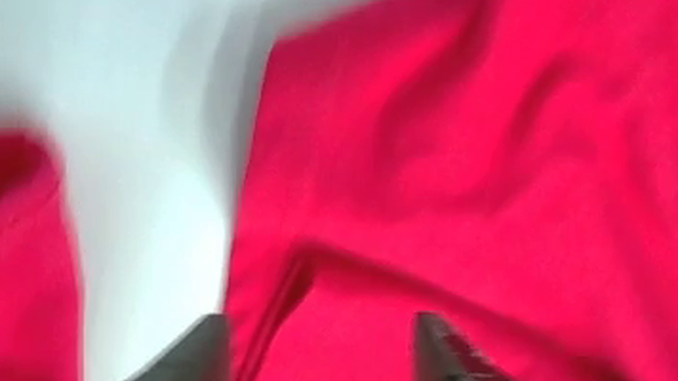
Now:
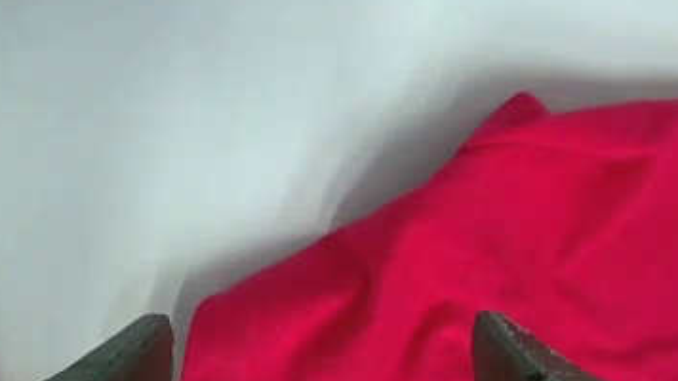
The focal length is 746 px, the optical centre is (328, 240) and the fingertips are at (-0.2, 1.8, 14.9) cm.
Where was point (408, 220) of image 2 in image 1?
out of view
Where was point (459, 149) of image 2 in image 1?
out of view
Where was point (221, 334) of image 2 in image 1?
[303, 70]
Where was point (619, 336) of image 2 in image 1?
out of view
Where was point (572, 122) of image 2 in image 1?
out of view
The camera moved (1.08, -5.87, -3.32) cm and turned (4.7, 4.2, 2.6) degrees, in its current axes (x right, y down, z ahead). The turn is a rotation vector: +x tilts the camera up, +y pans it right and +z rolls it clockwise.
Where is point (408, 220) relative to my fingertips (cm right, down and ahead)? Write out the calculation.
Same point in image 1: out of view, so can't triangulate
Depth ≈ 22.7 cm
Right of the camera = (x - centre x) × depth / focal length = (408 - 328) × 22.7 / 746 = 2.4 cm
Down from the camera = (y - centre y) × depth / focal length = (220 - 240) × 22.7 / 746 = -0.6 cm
Offset = (right, down, depth) - fingertips = (2.4, -0.6, 22.7) - (-0.2, 1.8, 14.9) = (2.6, -2.4, 7.8) cm
Between the fingers? no
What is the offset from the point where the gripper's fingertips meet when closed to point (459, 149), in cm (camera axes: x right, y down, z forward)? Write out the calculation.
Same point in image 1: out of view, so can't triangulate
Depth ≈ 22.9 cm
Right of the camera = (x - centre x) × depth / focal length = (459 - 328) × 22.9 / 746 = 4.0 cm
Down from the camera = (y - centre y) × depth / focal length = (149 - 240) × 22.9 / 746 = -2.8 cm
Offset = (right, down, depth) - fingertips = (4.0, -2.8, 22.9) - (-0.2, 1.8, 14.9) = (4.2, -4.6, 8.0) cm
Between the fingers? no
